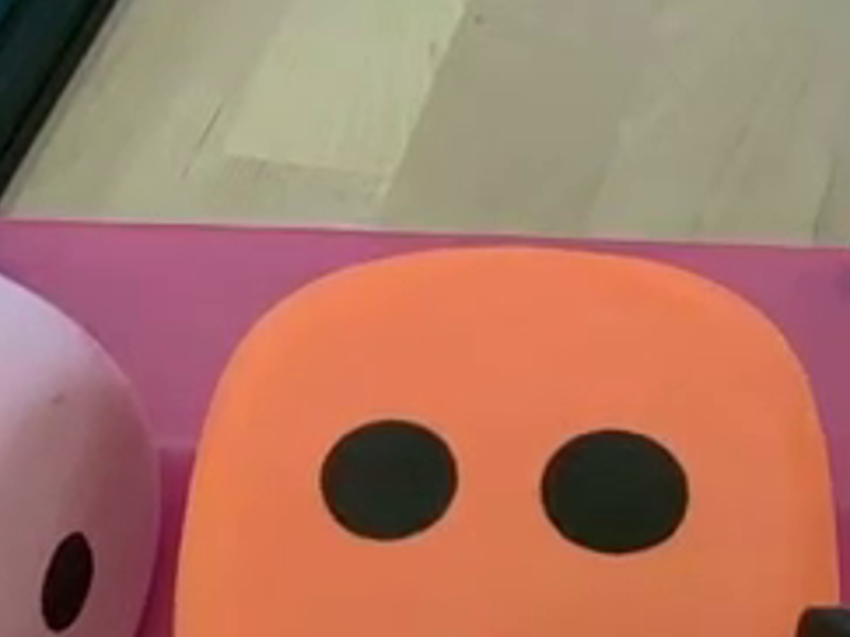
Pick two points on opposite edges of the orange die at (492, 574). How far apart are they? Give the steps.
True size ≈ 7.7 cm
Edge pixels: (181, 550), (829, 601)
Apparent size = √((829 - 181)² + (601 - 550)²) = 650 px
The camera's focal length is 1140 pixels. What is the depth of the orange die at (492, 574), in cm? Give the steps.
Distance = focal length × true size / apparent size = 1140 × 7.7 / 650 = 13.5 cm
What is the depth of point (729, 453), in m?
0.136
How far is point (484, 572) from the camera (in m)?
0.135
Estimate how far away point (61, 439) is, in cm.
17.9
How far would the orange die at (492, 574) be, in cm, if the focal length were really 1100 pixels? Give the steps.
Distance = focal length × true size / apparent size = 1100 × 7.7 / 650 = 13.0 cm
